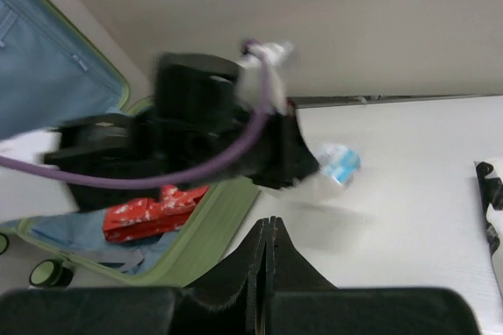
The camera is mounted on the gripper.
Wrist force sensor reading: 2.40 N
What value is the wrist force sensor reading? The wrist force sensor reads 2.40 N.
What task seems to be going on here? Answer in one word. Packing
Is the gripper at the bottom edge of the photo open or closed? It looks closed
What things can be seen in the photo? Open suitcase, red packet, blue and white item, robot arm, purple cable, white table
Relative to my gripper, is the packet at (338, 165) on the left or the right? right
